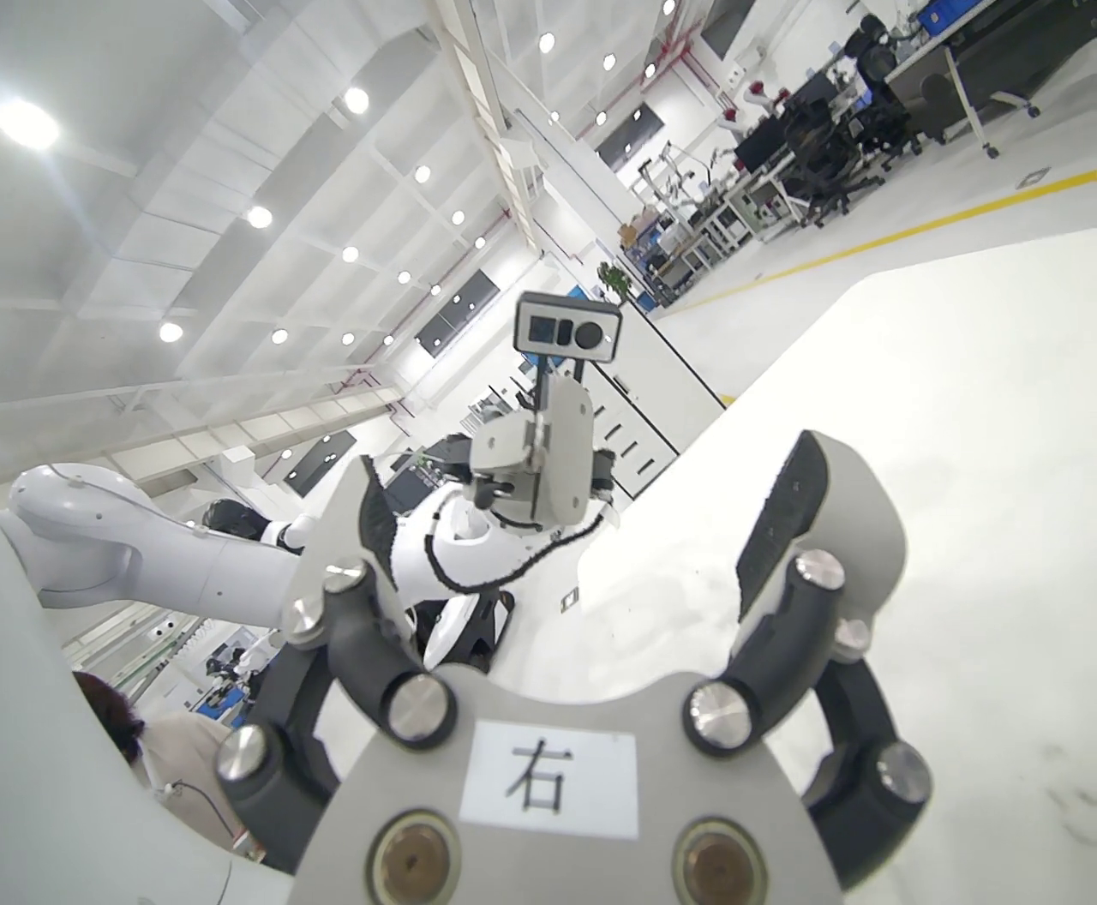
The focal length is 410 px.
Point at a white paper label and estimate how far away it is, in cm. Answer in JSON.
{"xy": [531, 777], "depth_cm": 5.4}
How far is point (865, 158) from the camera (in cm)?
390.0
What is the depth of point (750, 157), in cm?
443.5
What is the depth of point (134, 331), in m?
3.83
